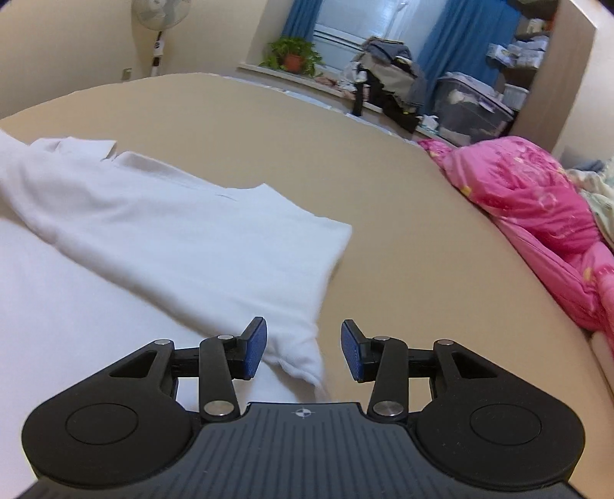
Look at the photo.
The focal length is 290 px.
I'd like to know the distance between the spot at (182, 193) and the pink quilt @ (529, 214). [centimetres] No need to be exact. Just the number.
84

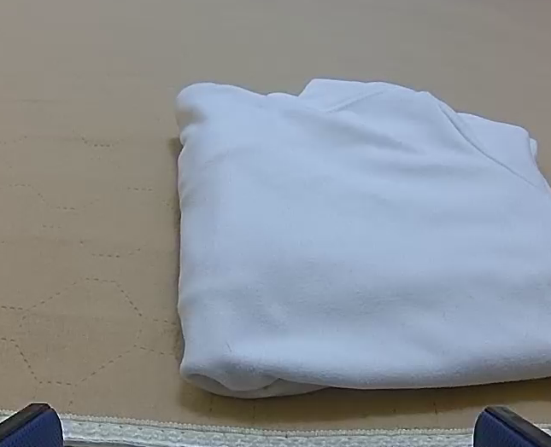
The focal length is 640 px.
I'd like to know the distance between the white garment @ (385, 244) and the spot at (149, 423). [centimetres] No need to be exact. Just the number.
14

